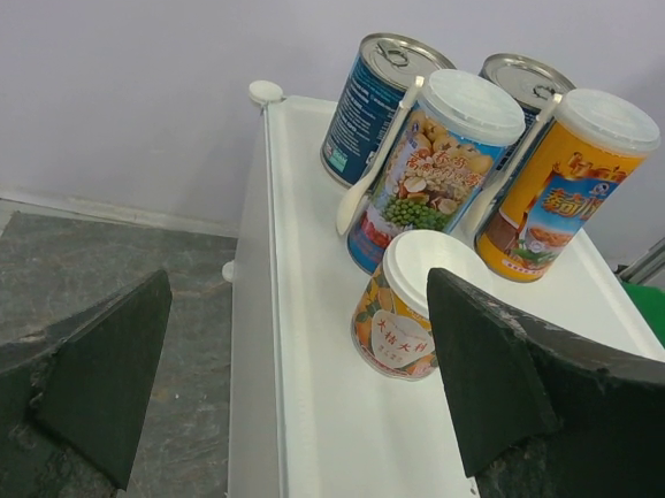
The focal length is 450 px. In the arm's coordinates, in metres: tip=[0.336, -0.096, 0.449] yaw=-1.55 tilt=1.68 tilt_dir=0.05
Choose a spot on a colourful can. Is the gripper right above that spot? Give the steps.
Colourful can: at (599, 136)
Where the gripper would land: (241, 431)
Gap right in the picture ≈ 0.192 m
Gap up in the picture ≈ 0.143 m
Picture right, in the arm's axes = (cos(yaw), sin(yaw)) = (cos(-1.55), sin(-1.55)) = (0.021, -1.000)
Picture up, in the arm's axes = (-sin(yaw), cos(yaw)) = (1.000, 0.021)
Move = gap right * picture right + gap up * picture up = 0.192 * (0.021, -1.000) + 0.143 * (1.000, 0.021) = (0.147, -0.189) m
Goal = tip + move = (0.336, -0.096) + (0.147, -0.189) = (0.483, -0.285) m
Distance to move = sqrt(0.147^2 + (-0.189)^2) = 0.239 m
Lined up (within 0.02 m)? 0.239 >= 0.02, so no
